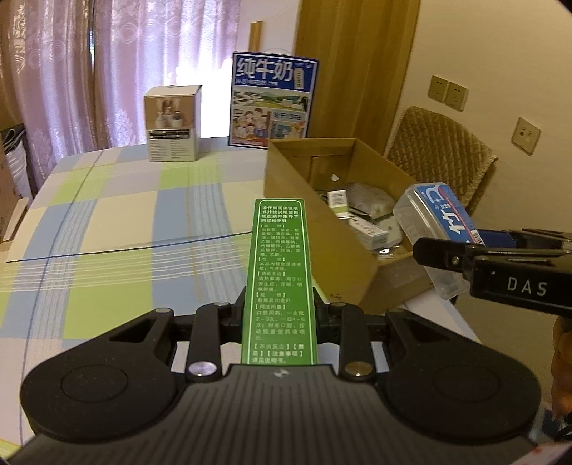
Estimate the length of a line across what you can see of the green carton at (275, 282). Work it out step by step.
True size ≈ 2.9 cm
Edge pixels: (247, 282), (311, 282)
Size in the image = 311 − 247 = 64 px
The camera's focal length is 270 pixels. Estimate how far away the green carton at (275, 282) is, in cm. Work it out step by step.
Distance from the camera = focal length × true size / size in the image = 270 × 2.9 / 64 = 12.2 cm
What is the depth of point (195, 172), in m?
0.623
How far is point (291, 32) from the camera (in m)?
0.685
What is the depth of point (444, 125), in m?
0.741
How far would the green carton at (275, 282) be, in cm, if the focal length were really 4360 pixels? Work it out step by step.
Distance from the camera = focal length × true size / size in the image = 4360 × 2.9 / 64 = 197.6 cm
